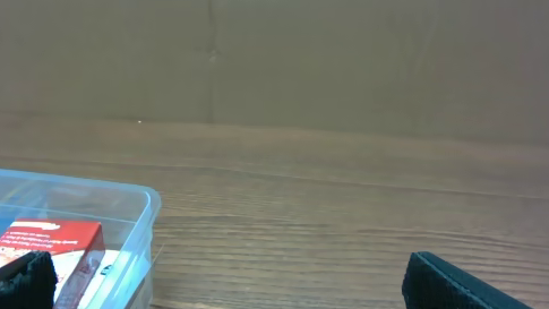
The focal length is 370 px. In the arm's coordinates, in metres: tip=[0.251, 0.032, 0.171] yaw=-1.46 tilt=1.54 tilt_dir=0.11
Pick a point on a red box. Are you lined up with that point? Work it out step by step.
Red box: at (73, 240)
Spot straight below the gripper: below the image
Offset right in the image ~ -0.113 m
Offset up in the image ~ 0.137 m
Image right, in the arm's axes = (cos(yaw), sin(yaw)) = (cos(-1.46), sin(-1.46)) = (0.111, -0.994)
Image up, in the arm's axes = (-sin(yaw), cos(yaw)) = (0.994, 0.111)
Move = offset right * image right + offset up * image up = -0.113 * (0.111, -0.994) + 0.137 * (0.994, 0.111) = (0.124, 0.128) m
Target = tip + move = (0.251, 0.032) + (0.124, 0.128) = (0.375, 0.160) m
Length of the move = sqrt(0.124**2 + 0.128**2) = 0.178 m
Lined up (within 0.02 m)? 0.178 >= 0.02, so no
